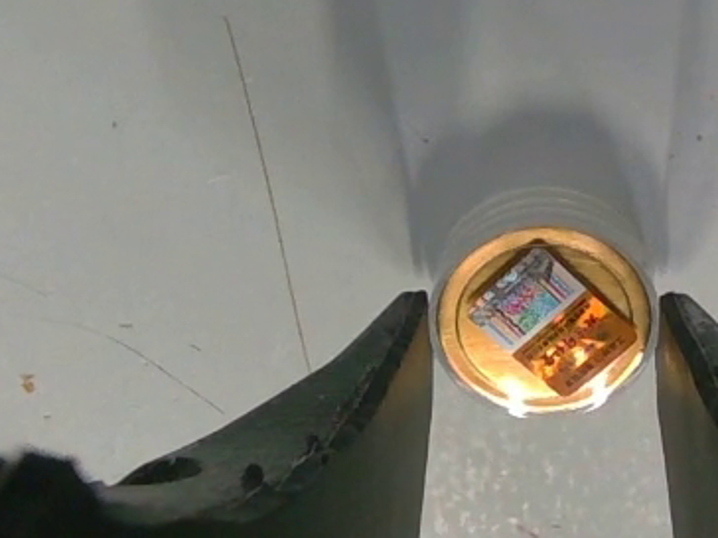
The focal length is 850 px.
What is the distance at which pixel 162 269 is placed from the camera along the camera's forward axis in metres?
0.17

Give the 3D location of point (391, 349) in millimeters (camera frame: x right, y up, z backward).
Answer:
(5, -11, -116)

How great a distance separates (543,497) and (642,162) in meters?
0.08

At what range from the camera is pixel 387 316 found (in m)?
0.14

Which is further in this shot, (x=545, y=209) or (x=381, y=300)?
(x=381, y=300)

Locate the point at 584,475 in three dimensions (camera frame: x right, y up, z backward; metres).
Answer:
(0.046, -0.043, -0.172)

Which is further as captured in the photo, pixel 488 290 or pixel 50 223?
pixel 50 223

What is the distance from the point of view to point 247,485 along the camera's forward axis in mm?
76

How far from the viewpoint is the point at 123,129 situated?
0.515 feet

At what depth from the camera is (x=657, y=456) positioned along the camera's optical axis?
97mm

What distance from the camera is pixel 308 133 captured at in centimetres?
15.0

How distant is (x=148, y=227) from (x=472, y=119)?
0.06 m

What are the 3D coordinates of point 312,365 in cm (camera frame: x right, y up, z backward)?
(-0.8, -1.8, -17.2)

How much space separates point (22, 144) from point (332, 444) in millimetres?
101

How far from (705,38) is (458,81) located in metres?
0.04

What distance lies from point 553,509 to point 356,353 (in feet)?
0.27

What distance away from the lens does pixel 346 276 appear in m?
0.16

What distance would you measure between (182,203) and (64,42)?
3.3 centimetres

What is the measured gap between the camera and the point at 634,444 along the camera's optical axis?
166 millimetres

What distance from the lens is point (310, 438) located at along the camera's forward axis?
89mm

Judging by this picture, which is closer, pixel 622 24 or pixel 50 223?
pixel 622 24
